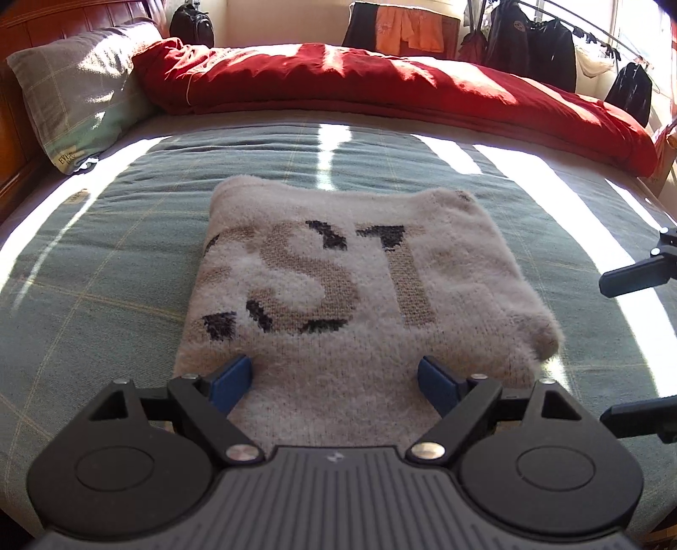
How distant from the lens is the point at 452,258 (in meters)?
0.205

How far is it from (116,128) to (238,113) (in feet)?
1.099

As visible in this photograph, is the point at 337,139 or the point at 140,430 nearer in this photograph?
the point at 140,430

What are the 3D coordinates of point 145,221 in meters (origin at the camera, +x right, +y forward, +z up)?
(-0.240, 0.341, 0.082)

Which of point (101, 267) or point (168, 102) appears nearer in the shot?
point (101, 267)

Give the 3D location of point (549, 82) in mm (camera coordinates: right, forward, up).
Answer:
(1506, 1472, 1431)

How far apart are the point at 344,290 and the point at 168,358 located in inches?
5.80

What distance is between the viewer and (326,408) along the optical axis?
136 mm

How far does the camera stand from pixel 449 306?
17.5cm

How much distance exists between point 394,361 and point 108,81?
909 mm

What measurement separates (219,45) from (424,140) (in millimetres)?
2023

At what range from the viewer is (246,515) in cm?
4.1

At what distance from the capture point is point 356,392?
0.142 metres

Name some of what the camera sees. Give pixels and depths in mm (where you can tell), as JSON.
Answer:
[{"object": "rack", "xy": [595, 27]}, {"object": "green plaid bed cover", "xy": [105, 275], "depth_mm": 271}, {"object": "fuzzy cream sweater", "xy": [350, 288], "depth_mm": 183}, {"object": "red duvet", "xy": [381, 85], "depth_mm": 639}]

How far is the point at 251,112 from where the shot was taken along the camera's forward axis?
0.675 meters

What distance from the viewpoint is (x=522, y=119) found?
2.108 ft

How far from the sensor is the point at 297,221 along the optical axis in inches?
9.07

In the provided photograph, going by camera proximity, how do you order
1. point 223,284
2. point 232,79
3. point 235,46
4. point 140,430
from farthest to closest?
point 235,46 → point 232,79 → point 223,284 → point 140,430
